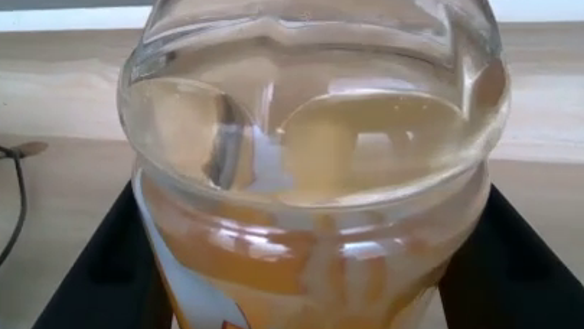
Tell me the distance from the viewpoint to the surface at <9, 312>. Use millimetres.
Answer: 329mm or so.
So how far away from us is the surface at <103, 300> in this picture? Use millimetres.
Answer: That's 77mm.
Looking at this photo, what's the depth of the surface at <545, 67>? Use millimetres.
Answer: That's 443mm.
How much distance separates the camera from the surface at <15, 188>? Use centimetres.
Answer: Around 49.0cm.
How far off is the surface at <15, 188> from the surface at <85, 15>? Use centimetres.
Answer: Estimated: 20.9cm.
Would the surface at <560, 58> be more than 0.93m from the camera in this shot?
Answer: No
